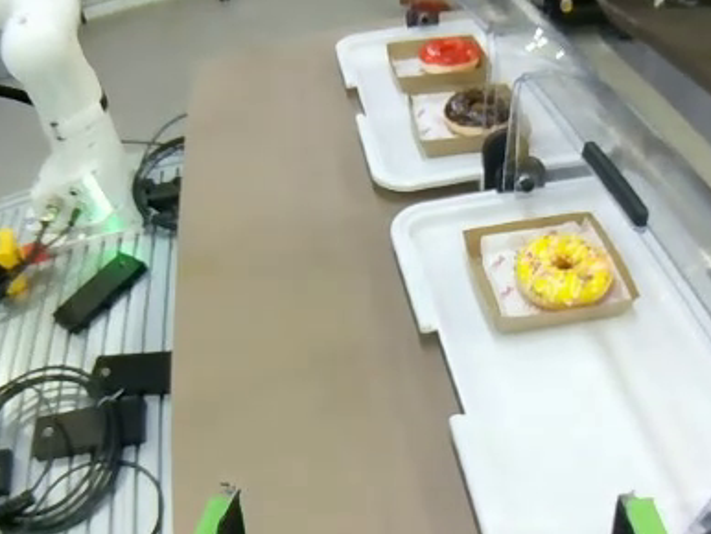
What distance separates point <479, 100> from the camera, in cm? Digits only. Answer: 87.9
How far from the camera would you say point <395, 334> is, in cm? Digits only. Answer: 62.7
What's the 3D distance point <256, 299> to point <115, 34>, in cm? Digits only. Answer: 367.0
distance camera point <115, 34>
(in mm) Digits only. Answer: 3754
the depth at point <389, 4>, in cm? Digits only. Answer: 343.9
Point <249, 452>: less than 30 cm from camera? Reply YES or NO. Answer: NO
